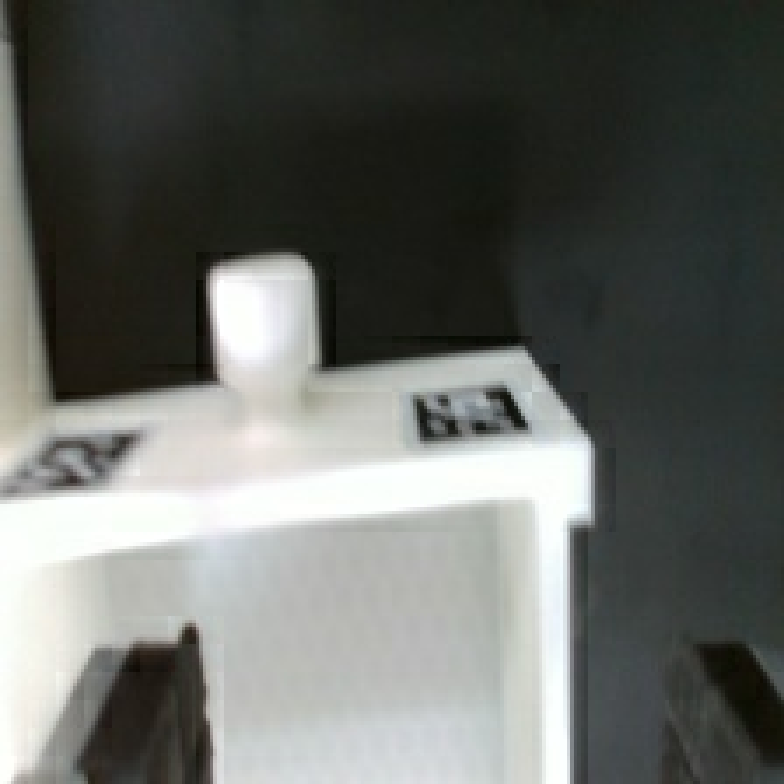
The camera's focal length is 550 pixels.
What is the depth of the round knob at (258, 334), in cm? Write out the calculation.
True size ≈ 1.9 cm
Endpoints: (210, 337), (315, 331)
Size in the image = sqrt((315 - 210)^2 + (337 - 331)^2) = 105 px
Distance from the camera = focal length * true size / size in the image = 550 * 1.9 / 105 = 10.0 cm
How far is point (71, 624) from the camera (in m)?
0.140
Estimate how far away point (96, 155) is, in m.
0.125
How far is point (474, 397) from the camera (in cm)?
11.4
